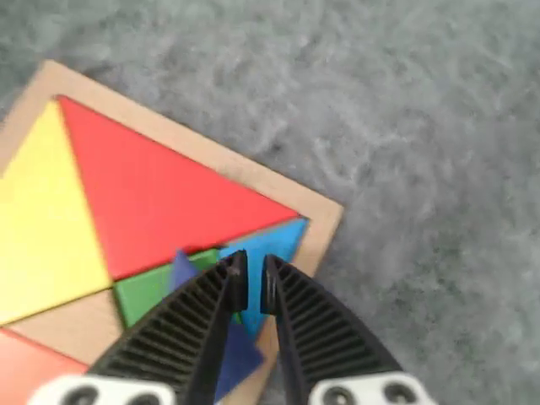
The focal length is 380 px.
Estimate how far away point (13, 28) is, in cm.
14.9
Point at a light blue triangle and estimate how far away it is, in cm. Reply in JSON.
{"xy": [280, 240], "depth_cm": 14.4}
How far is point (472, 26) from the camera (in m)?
0.178
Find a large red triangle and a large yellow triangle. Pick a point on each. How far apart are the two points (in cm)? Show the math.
Large red triangle: at (158, 202), depth ≈ 13.8 cm
Large yellow triangle: at (51, 261), depth ≈ 13.0 cm
Gap across the image ≈ 3.9 cm
Depth gap = 13.8 − 13.0 = 0.8 cm
Total distance = √(gap across the image² + depth gap²) = √(3.9² + 0.8²) = 4.0 cm
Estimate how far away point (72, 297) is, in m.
0.129
